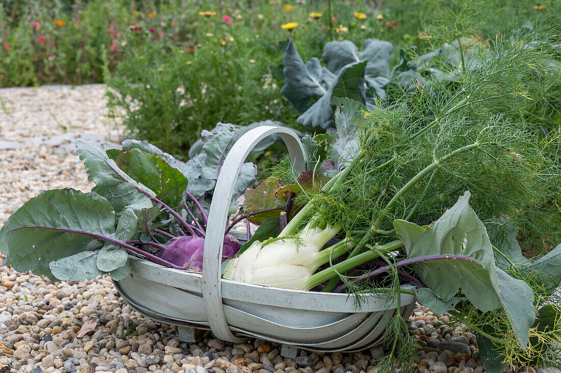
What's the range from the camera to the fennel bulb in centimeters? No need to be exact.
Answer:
The fennel bulb sits about 97 cm away.
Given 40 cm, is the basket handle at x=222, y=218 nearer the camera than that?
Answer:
No
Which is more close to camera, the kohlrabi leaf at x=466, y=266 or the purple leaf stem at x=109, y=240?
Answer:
I'd say the kohlrabi leaf.
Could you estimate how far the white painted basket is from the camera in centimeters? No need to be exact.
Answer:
It's roughly 93 cm from the lens.
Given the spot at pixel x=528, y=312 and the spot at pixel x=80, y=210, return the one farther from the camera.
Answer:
The spot at pixel x=80, y=210 is the more distant one.
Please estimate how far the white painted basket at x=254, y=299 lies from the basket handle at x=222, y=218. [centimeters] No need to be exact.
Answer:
That's roughly 12 cm.
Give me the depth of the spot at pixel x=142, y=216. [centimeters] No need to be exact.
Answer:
The camera is 102 cm from the spot at pixel x=142, y=216.
